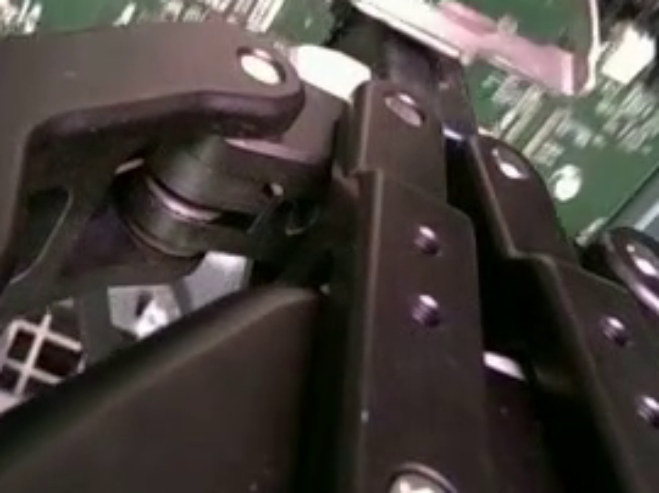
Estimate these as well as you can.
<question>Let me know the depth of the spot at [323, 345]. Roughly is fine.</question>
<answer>The spot at [323, 345] lies at roughly 9 cm from the camera.</answer>
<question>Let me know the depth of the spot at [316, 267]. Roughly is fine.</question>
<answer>The spot at [316, 267] lies at roughly 10 cm from the camera.</answer>
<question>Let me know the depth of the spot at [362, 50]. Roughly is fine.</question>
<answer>The spot at [362, 50] lies at roughly 15 cm from the camera.</answer>
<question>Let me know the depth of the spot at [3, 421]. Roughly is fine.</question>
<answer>The spot at [3, 421] lies at roughly 7 cm from the camera.</answer>
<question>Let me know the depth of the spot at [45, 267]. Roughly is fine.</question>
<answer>The spot at [45, 267] lies at roughly 10 cm from the camera.</answer>
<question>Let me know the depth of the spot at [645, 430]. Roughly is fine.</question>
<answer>The spot at [645, 430] lies at roughly 9 cm from the camera.</answer>
